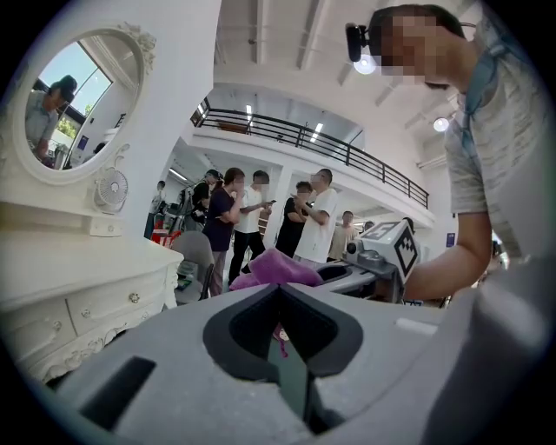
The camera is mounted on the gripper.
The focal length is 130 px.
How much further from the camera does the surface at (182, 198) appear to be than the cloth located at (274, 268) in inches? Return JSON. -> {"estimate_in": 55}
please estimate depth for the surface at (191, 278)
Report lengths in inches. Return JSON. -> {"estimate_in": 34}
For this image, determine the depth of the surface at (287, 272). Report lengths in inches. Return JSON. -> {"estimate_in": 5}
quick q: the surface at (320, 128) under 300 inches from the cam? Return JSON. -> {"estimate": true}
